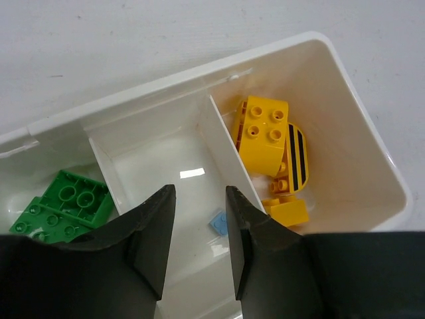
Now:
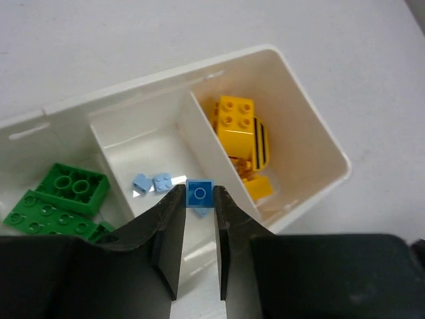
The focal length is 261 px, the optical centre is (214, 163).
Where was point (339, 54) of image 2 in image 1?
out of view
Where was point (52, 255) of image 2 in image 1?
on the gripper
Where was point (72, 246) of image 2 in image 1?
on the gripper
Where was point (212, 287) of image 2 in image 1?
out of view
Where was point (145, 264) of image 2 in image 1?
on the gripper
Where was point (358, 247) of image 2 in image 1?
on the gripper
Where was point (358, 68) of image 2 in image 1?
out of view
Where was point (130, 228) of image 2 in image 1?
on the gripper
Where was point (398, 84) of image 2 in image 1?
out of view
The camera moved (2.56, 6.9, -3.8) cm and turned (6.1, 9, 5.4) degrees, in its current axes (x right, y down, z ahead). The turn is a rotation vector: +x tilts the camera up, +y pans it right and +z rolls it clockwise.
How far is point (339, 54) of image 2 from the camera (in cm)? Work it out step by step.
In image 1: out of view, so can't triangulate
Estimated depth ≈ 41.3 cm
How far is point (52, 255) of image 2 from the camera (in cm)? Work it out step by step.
In image 1: it moves with the camera, so can't triangulate
Estimated depth ≈ 3.2 cm
